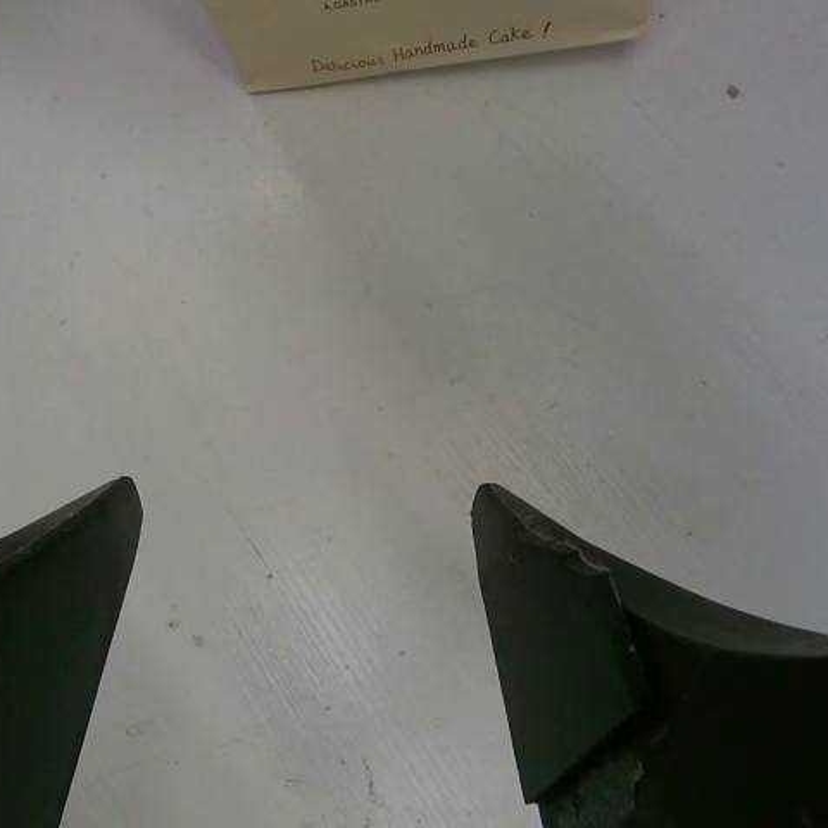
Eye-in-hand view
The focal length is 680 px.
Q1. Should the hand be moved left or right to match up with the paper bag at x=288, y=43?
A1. The paper bag at x=288, y=43? left.

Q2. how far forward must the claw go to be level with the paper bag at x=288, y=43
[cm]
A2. Approx. 28.7 centimeters.

